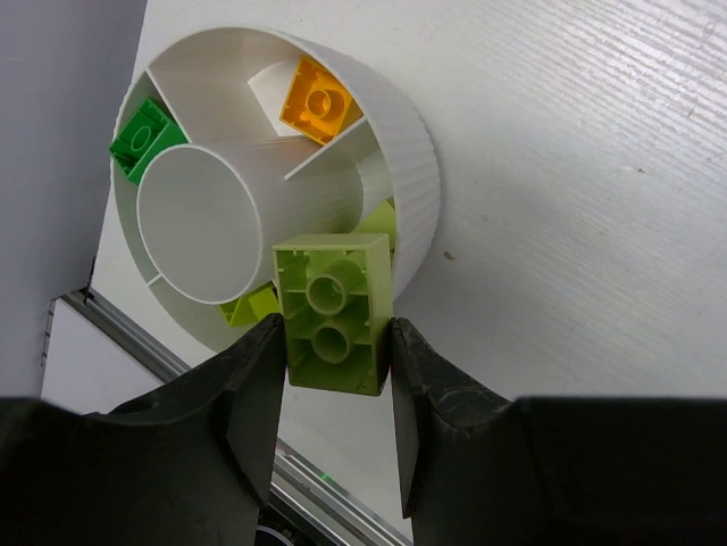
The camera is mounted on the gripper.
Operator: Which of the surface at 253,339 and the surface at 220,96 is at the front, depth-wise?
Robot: the surface at 253,339
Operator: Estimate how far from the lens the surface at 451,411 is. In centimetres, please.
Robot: ~7.2 cm
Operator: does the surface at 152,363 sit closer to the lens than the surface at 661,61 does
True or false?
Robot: false
